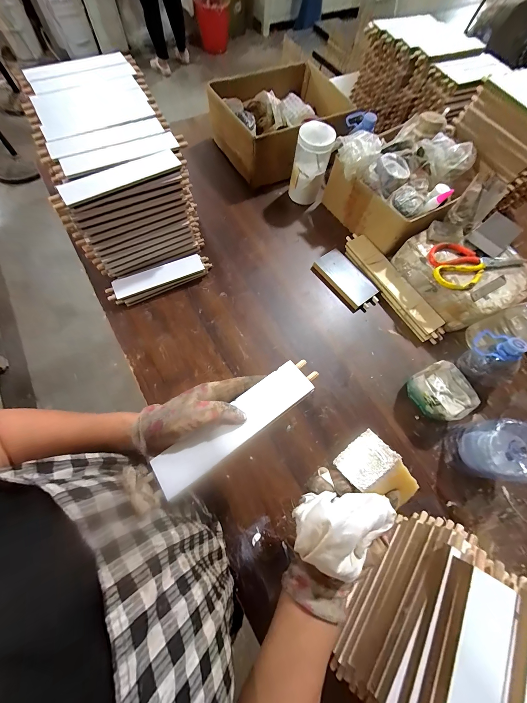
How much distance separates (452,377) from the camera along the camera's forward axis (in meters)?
0.48

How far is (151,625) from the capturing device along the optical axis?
16.9 cm

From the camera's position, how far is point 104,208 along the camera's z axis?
1.378 ft

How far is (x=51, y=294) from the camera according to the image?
1420mm

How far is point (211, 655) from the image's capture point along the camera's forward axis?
0.19 metres

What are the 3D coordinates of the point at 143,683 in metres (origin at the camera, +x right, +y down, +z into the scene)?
(-0.071, 0.196, 0.148)

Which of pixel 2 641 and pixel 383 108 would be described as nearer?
pixel 2 641

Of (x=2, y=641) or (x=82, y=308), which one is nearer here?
(x=2, y=641)

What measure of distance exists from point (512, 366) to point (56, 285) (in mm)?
1943

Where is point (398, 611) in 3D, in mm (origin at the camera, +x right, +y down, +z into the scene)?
(167, 322, 310)

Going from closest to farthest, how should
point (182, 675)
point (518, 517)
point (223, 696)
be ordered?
point (182, 675) → point (223, 696) → point (518, 517)

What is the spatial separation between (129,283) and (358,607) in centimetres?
68.2

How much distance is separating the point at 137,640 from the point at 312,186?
2.629ft

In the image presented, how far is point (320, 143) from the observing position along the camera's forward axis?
1.808 ft

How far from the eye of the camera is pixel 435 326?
55.7cm

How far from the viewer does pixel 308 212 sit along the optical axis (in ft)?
2.24

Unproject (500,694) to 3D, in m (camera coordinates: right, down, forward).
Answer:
(0.222, 0.322, 0.235)

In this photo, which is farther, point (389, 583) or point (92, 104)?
point (92, 104)

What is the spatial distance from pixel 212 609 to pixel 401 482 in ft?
0.71

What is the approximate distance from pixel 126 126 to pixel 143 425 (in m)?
0.55

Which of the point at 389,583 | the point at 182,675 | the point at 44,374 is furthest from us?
the point at 44,374

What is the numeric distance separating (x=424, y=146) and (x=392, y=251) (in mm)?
260

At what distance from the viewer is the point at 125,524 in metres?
0.20
